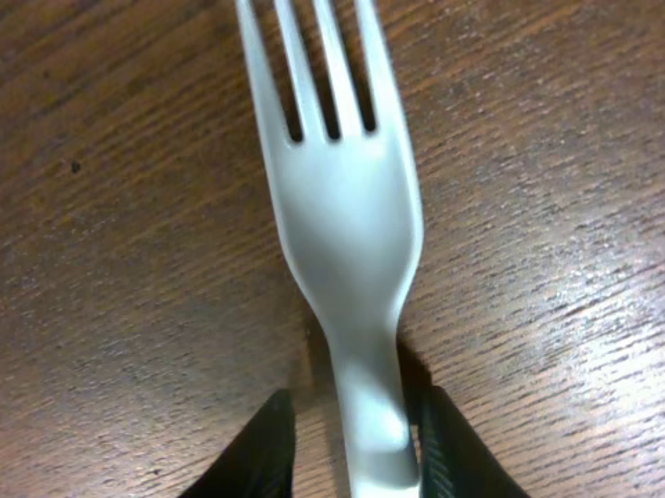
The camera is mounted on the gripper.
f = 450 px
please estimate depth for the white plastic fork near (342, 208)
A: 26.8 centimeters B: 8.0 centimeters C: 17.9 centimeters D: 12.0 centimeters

B

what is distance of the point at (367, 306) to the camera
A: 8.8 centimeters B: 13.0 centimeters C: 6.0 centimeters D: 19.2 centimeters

A

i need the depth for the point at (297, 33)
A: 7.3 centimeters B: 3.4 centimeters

A

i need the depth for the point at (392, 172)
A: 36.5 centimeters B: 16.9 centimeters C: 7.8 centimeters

C

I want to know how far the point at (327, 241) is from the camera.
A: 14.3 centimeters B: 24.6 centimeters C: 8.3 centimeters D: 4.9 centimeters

C

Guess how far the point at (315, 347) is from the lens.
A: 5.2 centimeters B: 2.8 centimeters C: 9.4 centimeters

C

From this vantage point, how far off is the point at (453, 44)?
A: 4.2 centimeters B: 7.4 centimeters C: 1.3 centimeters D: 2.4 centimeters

B

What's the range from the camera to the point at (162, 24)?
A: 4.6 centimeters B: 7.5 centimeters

B

